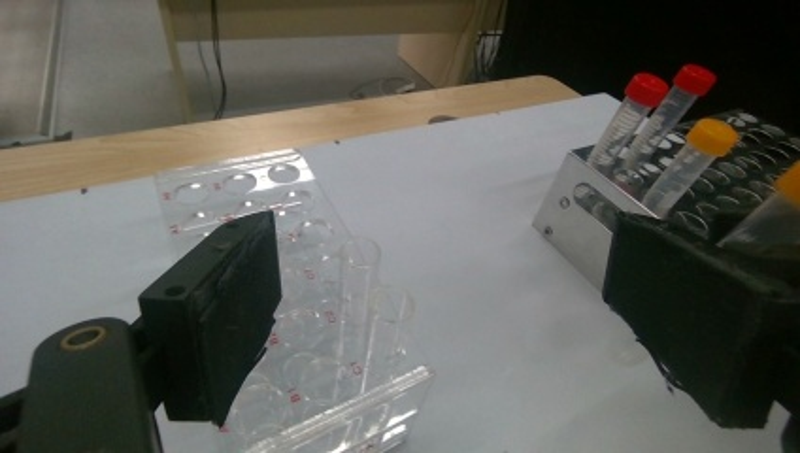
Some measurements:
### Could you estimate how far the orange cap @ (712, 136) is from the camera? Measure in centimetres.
21.7

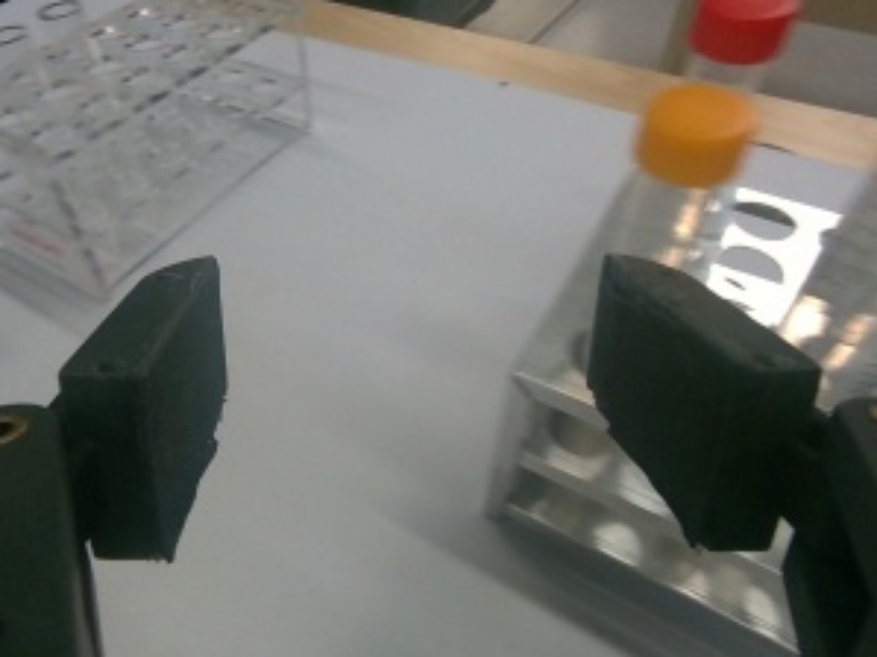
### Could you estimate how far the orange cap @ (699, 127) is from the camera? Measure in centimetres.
11.9

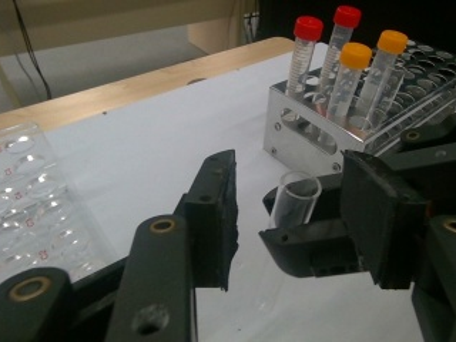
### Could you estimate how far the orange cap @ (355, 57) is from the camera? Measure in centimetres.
21.4

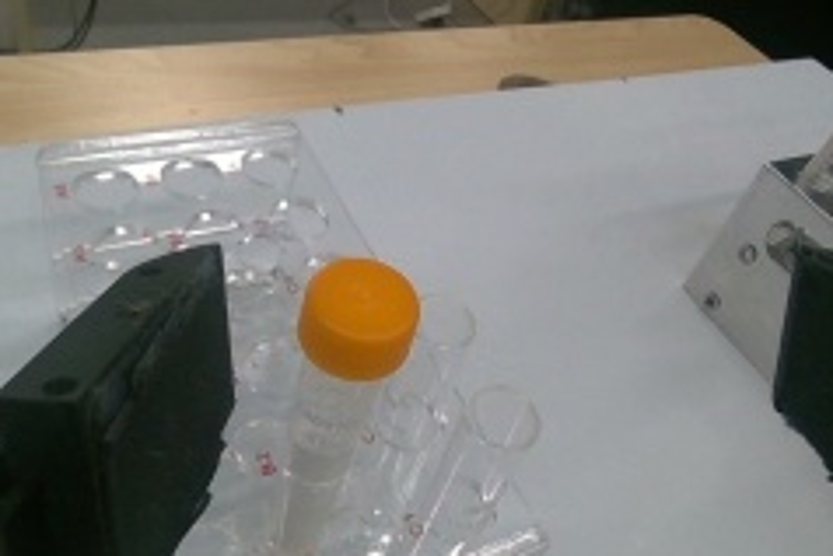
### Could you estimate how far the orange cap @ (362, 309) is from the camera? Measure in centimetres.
13.3

